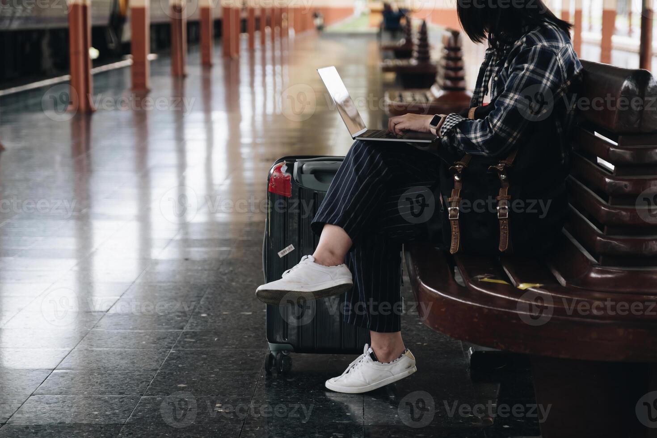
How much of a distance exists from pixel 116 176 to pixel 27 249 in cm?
200

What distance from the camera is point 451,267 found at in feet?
7.27

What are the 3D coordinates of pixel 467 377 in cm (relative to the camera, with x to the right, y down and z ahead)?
(47, 54, 272)

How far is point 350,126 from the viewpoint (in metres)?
2.48

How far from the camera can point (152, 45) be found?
23.0 meters

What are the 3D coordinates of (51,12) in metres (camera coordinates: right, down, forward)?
(-4.61, -3.44, 13.35)

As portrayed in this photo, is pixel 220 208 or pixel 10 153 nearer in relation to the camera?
pixel 220 208

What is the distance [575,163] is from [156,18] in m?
20.2

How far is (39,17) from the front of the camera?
507 inches

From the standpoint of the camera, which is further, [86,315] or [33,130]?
[33,130]

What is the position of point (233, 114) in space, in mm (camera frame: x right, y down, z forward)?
(-1215, -1335, 10266)

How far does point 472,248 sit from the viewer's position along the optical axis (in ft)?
7.20

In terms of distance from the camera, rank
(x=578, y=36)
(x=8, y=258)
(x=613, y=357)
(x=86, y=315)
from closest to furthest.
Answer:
(x=613, y=357) < (x=86, y=315) < (x=8, y=258) < (x=578, y=36)

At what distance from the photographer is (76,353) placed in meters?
2.94

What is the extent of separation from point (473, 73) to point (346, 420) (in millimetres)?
8418

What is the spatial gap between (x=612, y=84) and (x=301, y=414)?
1308 mm

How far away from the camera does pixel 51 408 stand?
248 centimetres

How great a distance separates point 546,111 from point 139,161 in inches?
211

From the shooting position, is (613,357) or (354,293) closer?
(613,357)

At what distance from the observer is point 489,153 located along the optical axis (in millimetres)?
2135

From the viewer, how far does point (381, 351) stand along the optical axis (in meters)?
2.61

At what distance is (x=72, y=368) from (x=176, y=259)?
1.41m

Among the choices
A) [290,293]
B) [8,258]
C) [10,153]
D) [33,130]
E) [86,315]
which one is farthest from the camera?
[33,130]
